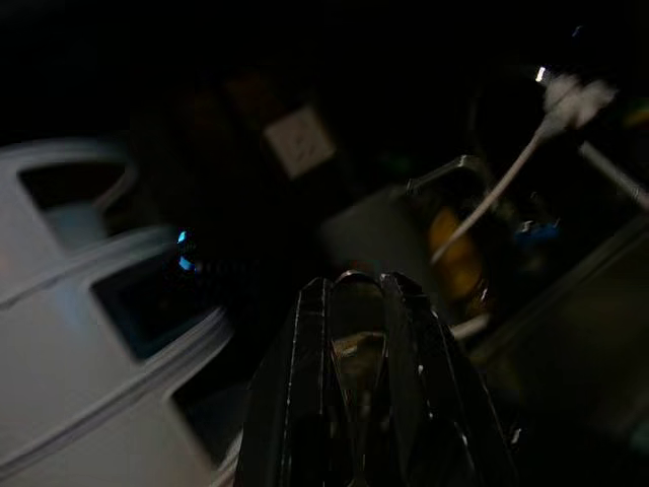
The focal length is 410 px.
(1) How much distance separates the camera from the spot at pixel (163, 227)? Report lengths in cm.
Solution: 42.3 centimeters.
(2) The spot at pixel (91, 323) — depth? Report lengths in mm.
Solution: 314 millimeters.
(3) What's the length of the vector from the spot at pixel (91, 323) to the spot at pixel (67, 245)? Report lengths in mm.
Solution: 66 millimeters.
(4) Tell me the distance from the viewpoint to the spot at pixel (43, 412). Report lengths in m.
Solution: 0.296 meters.
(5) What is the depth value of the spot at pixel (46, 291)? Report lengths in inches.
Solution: 12.0 inches.
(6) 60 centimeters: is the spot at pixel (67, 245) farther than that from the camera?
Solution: No.
